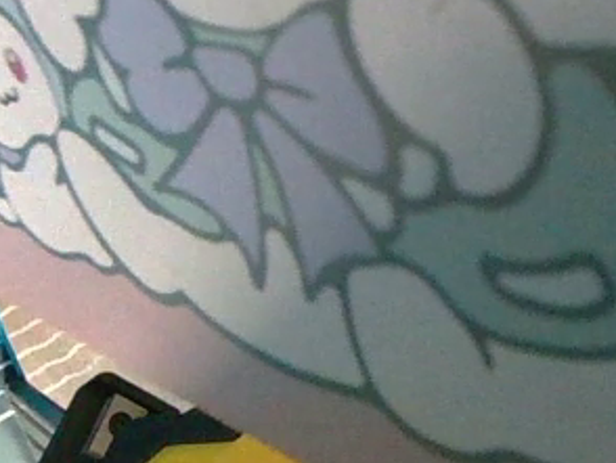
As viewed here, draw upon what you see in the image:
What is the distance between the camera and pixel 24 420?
663 millimetres

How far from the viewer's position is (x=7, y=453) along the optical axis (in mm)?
672

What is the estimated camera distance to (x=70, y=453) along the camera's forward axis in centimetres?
18.3

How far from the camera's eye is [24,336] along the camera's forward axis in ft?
1.809
